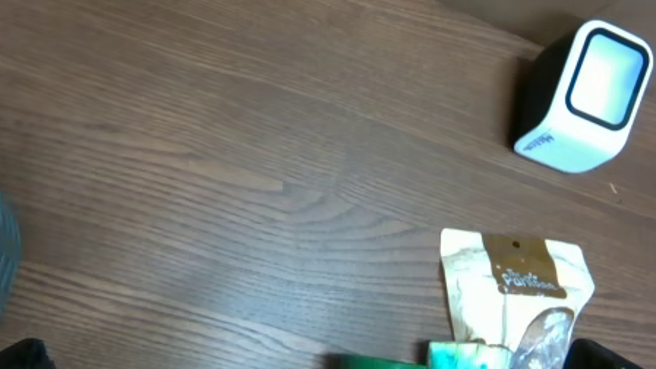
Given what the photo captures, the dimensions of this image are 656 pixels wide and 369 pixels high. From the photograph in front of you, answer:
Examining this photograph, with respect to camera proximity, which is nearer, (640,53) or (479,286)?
(479,286)

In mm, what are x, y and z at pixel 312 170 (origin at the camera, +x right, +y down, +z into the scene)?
(-15, -12, 434)

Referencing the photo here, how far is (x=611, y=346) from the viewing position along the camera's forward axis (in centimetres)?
49.4

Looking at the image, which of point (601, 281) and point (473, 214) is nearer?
point (473, 214)

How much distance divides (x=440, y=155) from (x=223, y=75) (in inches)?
8.83

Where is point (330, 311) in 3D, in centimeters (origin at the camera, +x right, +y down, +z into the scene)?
(0.1, 10.8, 40.5)

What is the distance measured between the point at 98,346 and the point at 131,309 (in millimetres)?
34

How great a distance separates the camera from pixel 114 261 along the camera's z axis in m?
0.357

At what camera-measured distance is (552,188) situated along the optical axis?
522mm

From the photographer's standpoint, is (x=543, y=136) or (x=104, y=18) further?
(x=543, y=136)

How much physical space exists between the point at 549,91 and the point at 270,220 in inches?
11.72

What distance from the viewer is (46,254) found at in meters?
0.342

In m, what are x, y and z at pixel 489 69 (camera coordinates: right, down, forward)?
(0.173, -0.124, 0.535)

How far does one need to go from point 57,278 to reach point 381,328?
268 mm

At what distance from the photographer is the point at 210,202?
0.395 meters

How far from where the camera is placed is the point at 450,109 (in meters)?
0.504

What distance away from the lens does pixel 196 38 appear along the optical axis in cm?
43.0

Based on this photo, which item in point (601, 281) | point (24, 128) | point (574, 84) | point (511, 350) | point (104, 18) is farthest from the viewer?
point (601, 281)

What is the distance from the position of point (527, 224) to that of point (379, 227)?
0.164m

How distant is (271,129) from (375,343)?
0.687 feet

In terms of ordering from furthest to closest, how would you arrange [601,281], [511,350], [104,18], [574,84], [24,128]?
1. [601,281]
2. [574,84]
3. [511,350]
4. [104,18]
5. [24,128]

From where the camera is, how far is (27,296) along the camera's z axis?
330 millimetres

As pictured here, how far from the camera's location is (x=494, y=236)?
18.95 inches
